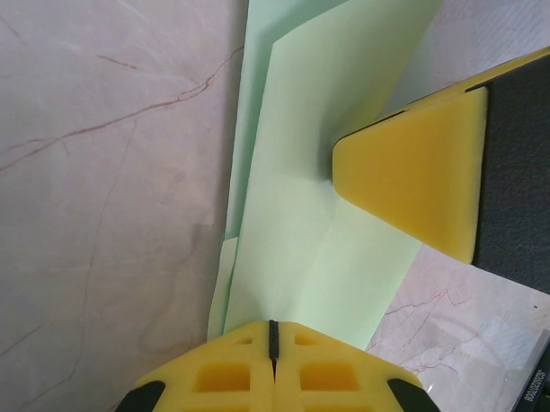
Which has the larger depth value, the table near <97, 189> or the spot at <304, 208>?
The spot at <304, 208> is further away.
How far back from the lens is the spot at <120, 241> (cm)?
Its depth is about 6.8 cm.
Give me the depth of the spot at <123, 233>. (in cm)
Looks like 6.9 cm.
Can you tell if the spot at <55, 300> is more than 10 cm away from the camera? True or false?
False.
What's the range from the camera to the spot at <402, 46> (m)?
About 0.124 m.
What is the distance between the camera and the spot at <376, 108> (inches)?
Looks like 4.6 in.
